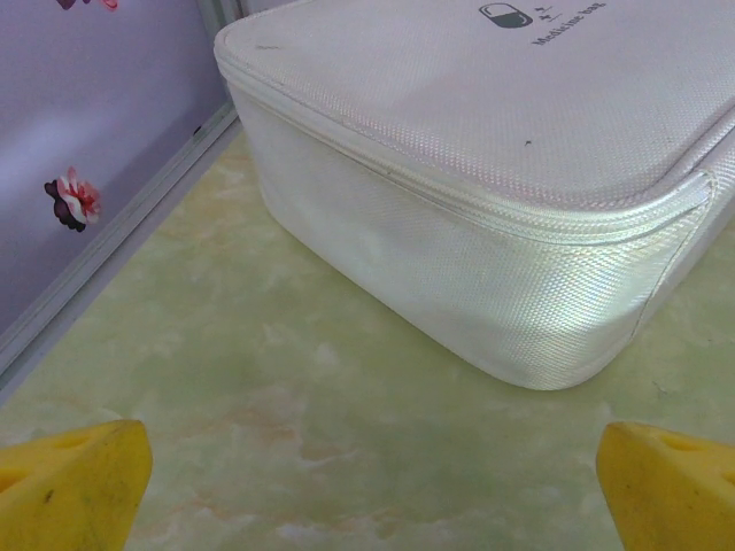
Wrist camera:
Locate the white zipped box and estimate the distance from the camera (metres). (Use 'skip' if it's out of view.) (494, 194), 0.129 m
Estimate depth: the surface at (581, 134). (Unit: metres) Maybe 0.142 m.
i need the depth for the surface at (29, 363)
(Unit: metres) Maybe 0.217 m.
